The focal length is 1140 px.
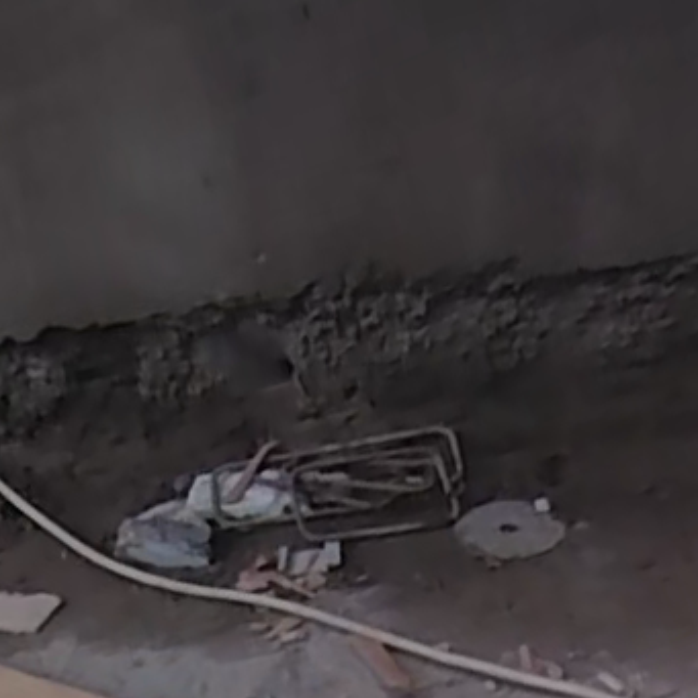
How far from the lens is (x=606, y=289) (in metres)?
1.08

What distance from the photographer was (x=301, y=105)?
3.532 feet

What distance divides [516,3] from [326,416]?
438mm

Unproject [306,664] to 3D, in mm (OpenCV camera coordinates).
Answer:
(-34, 253, 894)

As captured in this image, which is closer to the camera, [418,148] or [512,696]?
[512,696]

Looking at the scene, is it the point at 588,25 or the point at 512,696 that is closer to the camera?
the point at 512,696

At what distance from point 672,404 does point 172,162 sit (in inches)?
20.60

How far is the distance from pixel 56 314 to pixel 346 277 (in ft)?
0.99

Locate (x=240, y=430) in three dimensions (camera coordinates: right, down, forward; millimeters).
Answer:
(-113, 87, 1193)

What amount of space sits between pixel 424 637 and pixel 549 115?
17.81 inches

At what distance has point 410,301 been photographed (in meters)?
1.11

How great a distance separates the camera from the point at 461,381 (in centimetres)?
114.1

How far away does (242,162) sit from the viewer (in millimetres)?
1080

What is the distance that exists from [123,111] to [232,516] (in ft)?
1.26

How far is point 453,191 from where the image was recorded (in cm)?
103.9

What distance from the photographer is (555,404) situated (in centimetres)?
113.0

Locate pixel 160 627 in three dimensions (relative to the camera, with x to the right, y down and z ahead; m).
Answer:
(-0.163, 0.241, 0.966)

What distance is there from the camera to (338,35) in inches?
41.53

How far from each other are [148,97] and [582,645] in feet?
1.95

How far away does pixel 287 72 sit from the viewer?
1.06 meters
